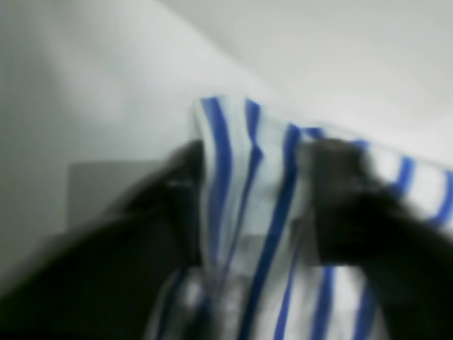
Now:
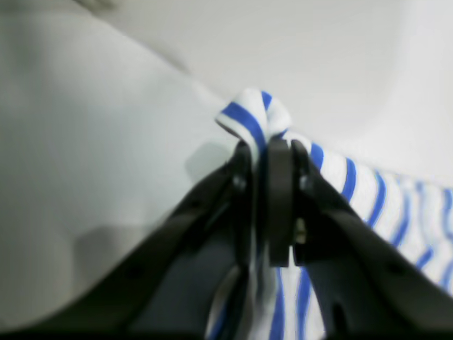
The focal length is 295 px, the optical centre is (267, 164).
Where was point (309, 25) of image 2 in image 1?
out of view
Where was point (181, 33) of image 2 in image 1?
out of view
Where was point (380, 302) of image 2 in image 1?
on the gripper
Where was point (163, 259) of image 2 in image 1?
on the gripper
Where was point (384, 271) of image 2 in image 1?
on the gripper
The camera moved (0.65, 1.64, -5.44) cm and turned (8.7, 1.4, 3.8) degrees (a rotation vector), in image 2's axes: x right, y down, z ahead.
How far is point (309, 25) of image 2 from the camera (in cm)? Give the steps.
Match in image 1: out of view, so can't triangulate
Depth ≈ 18.3 cm
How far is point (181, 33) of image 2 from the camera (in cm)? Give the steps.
Match in image 1: out of view, so can't triangulate
Depth ≈ 18.2 cm
